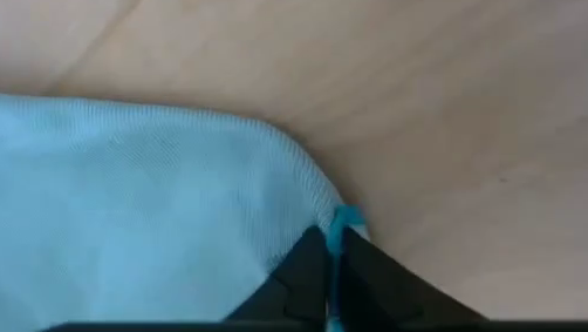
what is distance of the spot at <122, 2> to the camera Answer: around 0.117 m
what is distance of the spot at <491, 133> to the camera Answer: around 0.101 m
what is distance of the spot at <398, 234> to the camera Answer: around 0.122 m
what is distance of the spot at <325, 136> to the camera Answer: around 0.115 m
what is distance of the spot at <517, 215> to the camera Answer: around 0.108 m
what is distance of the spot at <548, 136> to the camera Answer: around 0.098 m
